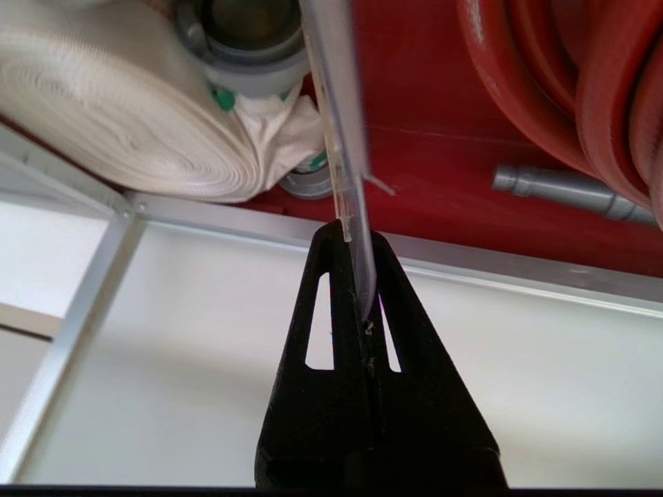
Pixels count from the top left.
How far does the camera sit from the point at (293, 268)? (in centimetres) 50.6 centimetres.
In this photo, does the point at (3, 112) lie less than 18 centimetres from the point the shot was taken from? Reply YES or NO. NO.
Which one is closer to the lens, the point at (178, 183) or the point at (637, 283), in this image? The point at (637, 283).
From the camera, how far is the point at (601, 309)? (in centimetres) 43.6 centimetres.
